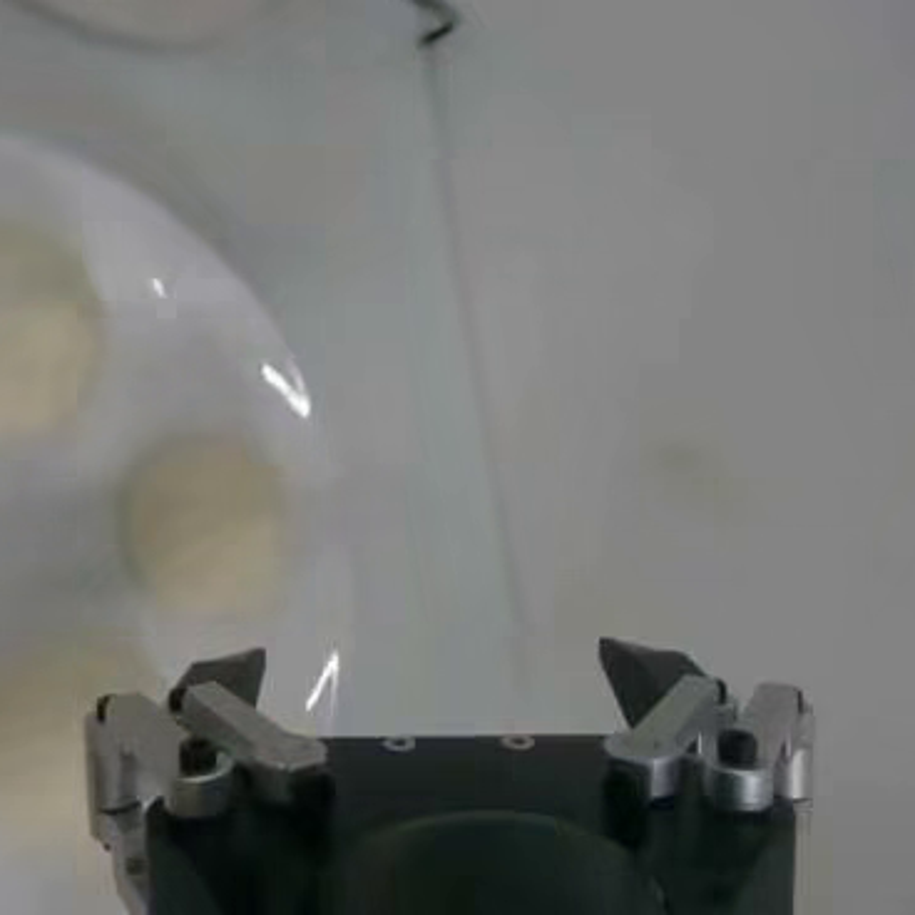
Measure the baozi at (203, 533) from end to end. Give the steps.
True size ≈ 7.9 cm
Opposite edges: (203, 438), (203, 610)
Size in pixels = 610 − 438 = 172 px
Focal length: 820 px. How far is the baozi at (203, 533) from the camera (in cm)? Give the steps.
Depth = focal length × true size ÷ size in pixels = 820 × 7.9 ÷ 172 = 37.7 cm
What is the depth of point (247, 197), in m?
0.46
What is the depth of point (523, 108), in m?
0.58
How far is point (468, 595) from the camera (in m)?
0.56
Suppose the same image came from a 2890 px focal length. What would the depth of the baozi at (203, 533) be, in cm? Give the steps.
Depth = focal length × true size ÷ size in pixels = 2890 × 7.9 ÷ 172 = 132.7 cm
